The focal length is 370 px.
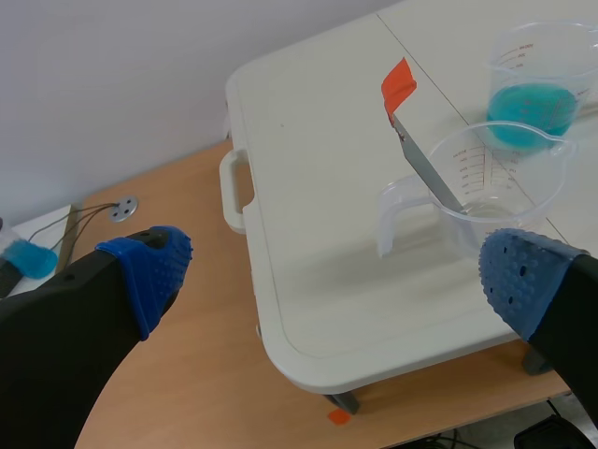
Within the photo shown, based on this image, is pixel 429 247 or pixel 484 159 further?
pixel 429 247

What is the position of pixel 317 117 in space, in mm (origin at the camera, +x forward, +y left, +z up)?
(474, -20, 148)

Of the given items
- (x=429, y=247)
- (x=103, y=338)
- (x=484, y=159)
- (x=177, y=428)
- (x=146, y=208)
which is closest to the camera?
(x=103, y=338)

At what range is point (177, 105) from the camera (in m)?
0.79

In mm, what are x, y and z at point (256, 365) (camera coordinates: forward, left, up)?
(545, 67, -198)

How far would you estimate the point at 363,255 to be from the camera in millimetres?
340

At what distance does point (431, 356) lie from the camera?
276 mm

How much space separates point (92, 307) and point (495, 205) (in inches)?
13.24

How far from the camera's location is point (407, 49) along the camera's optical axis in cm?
50.4

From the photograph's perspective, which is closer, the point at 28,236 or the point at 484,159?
the point at 484,159

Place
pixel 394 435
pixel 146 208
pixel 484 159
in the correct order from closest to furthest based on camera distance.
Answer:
pixel 484 159 → pixel 394 435 → pixel 146 208

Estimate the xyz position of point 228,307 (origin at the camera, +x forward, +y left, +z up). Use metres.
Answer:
(0.609, 0.121, -0.125)

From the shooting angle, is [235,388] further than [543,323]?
Yes

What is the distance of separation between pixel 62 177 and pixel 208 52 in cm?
45.5

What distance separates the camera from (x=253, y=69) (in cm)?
58.4

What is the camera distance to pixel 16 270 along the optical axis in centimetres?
75.0

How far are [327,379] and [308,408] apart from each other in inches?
9.83

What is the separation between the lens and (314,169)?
420 mm

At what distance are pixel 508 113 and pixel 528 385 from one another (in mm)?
324

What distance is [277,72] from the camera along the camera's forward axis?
559mm

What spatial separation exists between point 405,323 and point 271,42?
25.75 inches

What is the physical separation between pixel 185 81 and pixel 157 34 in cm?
10.2

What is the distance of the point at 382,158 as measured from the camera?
1.322 feet
